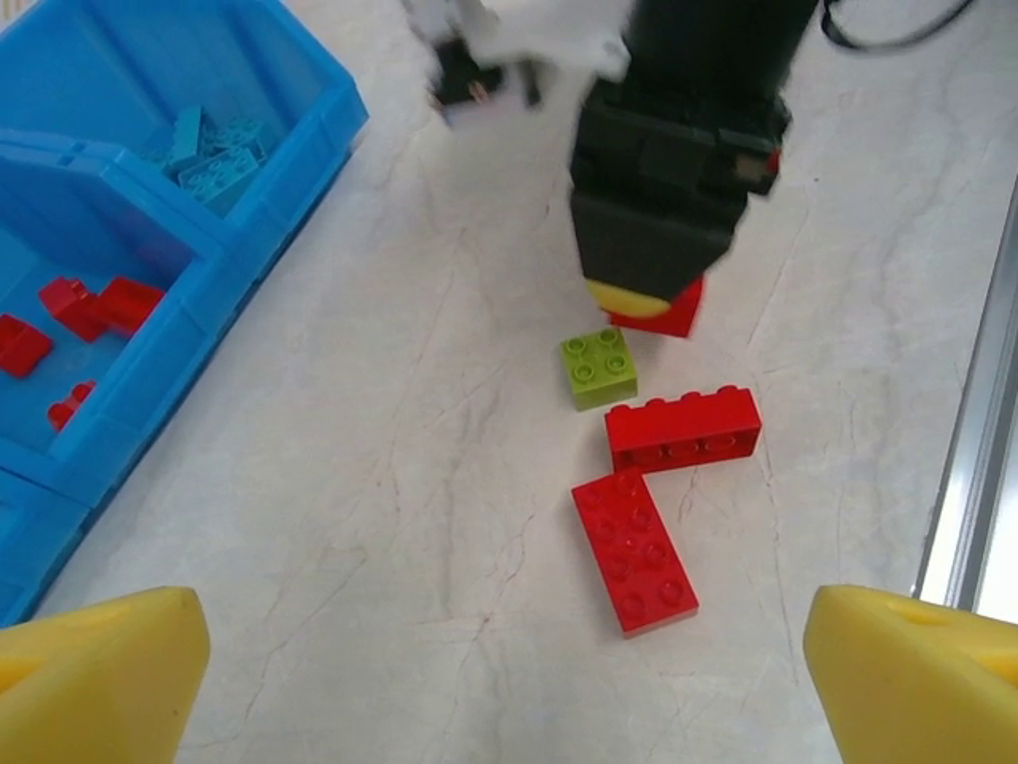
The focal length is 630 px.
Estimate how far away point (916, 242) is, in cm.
32.4
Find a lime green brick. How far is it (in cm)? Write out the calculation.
Pixel: (600, 366)
Endpoints: (566, 377), (632, 359)
Size in pixels = sqrt((632 - 566)^2 + (377 - 359)^2) = 68 px
True size ≈ 3.3 cm
Distance = focal length * true size / size in pixels = 630 * 3.3 / 68 = 30.6 cm
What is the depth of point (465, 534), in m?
0.295
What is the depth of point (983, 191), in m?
0.331
